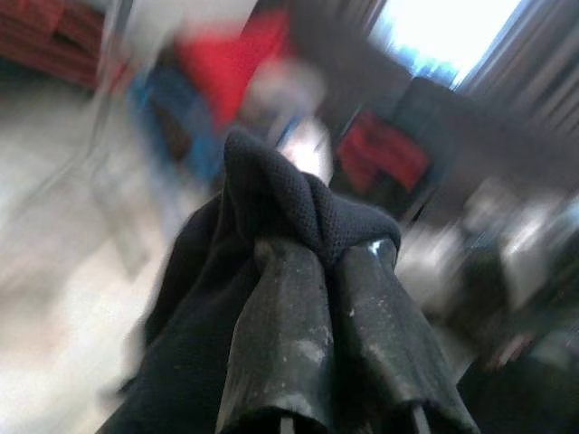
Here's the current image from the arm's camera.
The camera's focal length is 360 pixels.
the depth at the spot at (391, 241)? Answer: Looks like 94mm.
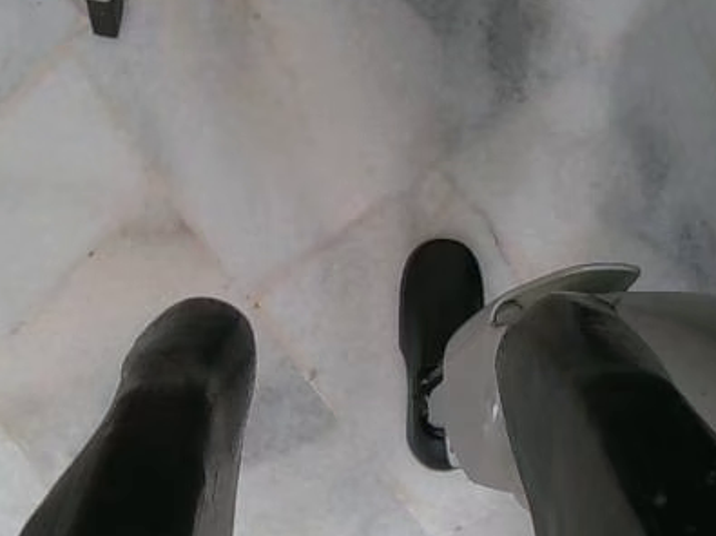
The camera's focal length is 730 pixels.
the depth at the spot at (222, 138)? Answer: Looks like 624mm.
